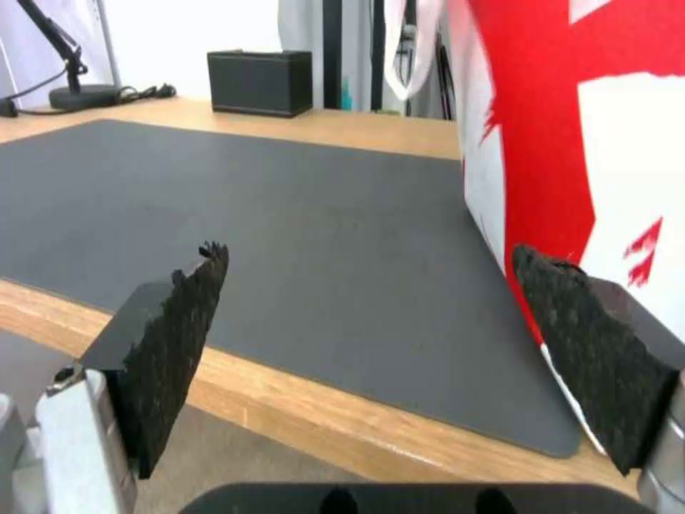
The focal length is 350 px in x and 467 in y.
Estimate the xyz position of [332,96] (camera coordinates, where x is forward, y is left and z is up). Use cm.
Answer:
(96.5, 3.0, 33.2)

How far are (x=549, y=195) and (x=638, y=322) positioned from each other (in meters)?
0.118

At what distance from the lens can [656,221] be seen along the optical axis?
142mm

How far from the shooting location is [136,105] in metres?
0.844

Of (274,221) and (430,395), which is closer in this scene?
(430,395)

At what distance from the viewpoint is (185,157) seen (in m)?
0.525

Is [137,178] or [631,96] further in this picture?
[137,178]

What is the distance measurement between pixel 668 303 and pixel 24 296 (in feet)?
1.351

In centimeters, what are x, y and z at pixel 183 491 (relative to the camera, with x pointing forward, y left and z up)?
(96.3, 44.9, -49.5)

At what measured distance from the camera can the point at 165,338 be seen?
92 millimetres

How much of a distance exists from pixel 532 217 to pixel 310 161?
358 millimetres

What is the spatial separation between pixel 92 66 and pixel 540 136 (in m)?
1.193

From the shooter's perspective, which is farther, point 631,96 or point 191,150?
point 191,150

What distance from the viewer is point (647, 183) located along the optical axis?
0.142m

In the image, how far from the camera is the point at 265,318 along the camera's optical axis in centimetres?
25.0

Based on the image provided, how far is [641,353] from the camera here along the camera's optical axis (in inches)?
3.01

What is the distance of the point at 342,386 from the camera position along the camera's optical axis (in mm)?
205

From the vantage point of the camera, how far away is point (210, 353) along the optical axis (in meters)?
0.226

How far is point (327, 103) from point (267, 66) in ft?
0.900

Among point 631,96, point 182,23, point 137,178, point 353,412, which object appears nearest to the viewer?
point 631,96

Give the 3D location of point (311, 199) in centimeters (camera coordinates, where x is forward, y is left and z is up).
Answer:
(40.8, 3.8, 4.9)

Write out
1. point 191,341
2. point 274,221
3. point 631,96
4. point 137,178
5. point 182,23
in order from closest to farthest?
point 191,341 < point 631,96 < point 274,221 < point 137,178 < point 182,23

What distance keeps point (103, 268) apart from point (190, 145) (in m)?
0.306
